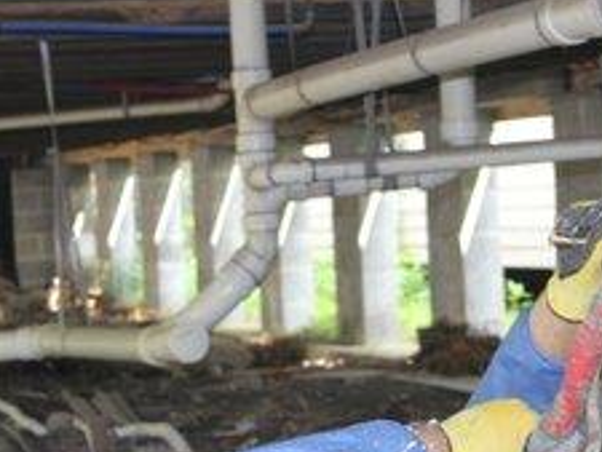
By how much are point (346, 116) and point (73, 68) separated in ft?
13.5

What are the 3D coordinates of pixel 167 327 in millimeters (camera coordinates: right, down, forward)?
(-462, 352, 6578)

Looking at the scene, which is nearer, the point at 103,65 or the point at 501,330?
the point at 103,65

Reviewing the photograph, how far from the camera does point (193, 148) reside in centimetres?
1726

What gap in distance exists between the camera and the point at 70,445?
8069 mm

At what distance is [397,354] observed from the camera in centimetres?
1404

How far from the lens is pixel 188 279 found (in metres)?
19.5

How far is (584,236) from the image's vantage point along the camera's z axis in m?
2.99

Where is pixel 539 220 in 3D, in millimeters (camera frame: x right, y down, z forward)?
(2137, -48, 16947)

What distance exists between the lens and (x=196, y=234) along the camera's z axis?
17.4 metres

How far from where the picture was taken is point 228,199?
17.4 meters

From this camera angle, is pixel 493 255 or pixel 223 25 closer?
pixel 223 25

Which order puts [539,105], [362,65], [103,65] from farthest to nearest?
[539,105], [103,65], [362,65]

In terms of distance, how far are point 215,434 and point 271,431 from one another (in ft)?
0.92

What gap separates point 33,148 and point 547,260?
4.87m

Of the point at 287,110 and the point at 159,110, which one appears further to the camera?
the point at 159,110

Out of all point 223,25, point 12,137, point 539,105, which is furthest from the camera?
point 12,137

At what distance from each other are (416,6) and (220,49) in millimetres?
1816

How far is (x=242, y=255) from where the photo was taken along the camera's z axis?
267 inches

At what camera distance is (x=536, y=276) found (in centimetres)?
1692

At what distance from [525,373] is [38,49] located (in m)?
5.62

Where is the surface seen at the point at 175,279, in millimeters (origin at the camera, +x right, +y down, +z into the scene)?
(-1277, 544, 19345)

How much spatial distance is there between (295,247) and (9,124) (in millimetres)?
6864
